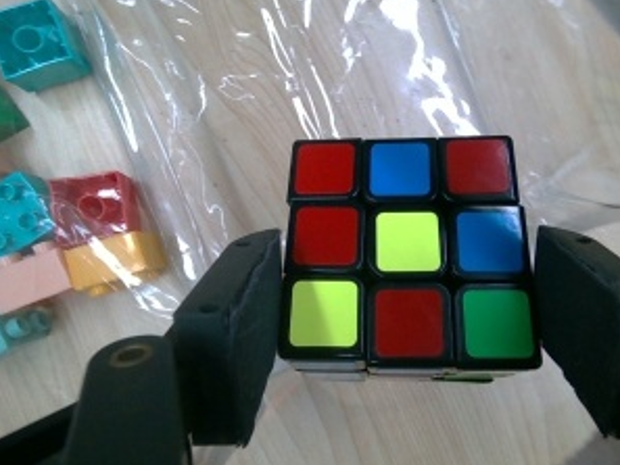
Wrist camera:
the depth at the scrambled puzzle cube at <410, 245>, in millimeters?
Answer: 101 mm
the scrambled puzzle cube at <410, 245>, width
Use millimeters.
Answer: 54 mm
